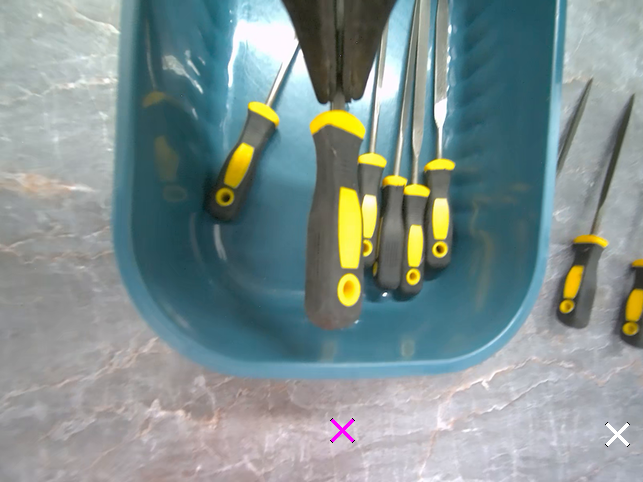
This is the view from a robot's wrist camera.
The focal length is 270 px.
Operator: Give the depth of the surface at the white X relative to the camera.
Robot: 19.4 cm
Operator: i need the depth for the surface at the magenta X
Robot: 16.8 cm
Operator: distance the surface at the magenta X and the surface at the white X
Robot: 22.3 cm
